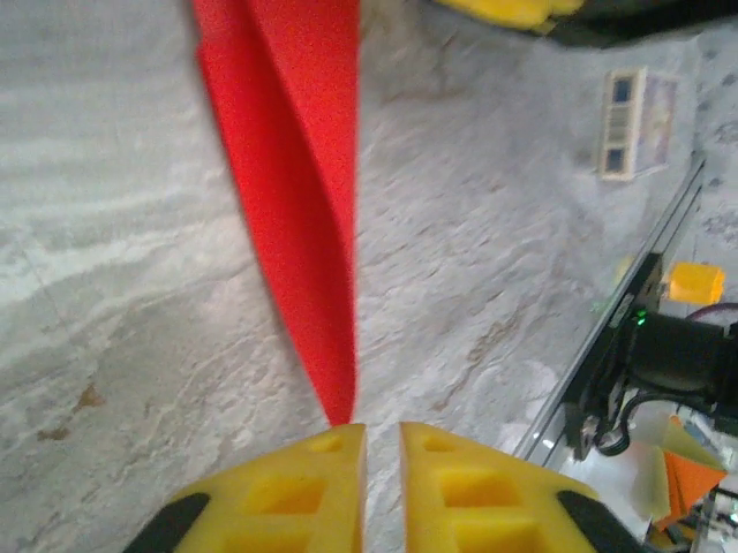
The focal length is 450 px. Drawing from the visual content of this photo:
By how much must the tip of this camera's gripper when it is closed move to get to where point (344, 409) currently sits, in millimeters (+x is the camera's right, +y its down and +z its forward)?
(-10, 2, 32)

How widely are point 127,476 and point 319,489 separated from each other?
0.160ft

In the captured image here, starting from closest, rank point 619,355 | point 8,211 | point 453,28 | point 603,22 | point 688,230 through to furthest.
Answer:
point 8,211 → point 603,22 → point 453,28 → point 619,355 → point 688,230

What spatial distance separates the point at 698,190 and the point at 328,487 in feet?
2.005

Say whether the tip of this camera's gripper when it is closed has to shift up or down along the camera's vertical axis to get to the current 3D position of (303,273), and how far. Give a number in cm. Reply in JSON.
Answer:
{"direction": "up", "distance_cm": 3.6}

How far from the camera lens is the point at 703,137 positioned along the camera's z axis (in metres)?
0.512

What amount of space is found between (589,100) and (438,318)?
0.519 feet

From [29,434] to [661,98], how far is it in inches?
13.06

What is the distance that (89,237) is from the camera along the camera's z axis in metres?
0.079

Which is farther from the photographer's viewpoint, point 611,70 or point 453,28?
point 611,70

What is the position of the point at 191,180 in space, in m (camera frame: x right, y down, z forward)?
(-0.037, -0.020, 0.091)

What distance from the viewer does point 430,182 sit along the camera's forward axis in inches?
5.87

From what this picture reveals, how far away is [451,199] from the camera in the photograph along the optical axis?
0.522 feet

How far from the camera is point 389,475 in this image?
16.1cm

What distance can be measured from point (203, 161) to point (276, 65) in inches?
1.04

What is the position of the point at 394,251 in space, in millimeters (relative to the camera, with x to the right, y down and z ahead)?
(6, -8, 142)

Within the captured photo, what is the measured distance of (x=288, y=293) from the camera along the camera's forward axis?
0.360 feet

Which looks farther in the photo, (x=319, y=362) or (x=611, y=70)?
(x=611, y=70)

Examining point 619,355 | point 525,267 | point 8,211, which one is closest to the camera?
point 8,211

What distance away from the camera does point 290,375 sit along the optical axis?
119mm

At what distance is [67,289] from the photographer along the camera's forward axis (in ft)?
0.257

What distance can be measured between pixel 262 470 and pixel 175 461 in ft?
0.132

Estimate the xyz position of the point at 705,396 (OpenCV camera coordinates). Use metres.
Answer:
(0.224, 0.081, 0.303)

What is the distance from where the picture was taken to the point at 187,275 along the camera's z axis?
0.094 meters

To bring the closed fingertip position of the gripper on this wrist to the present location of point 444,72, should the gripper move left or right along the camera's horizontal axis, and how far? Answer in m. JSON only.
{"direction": "right", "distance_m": 0.021}

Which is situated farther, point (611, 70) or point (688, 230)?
point (688, 230)

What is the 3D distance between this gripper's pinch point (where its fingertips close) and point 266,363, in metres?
0.037
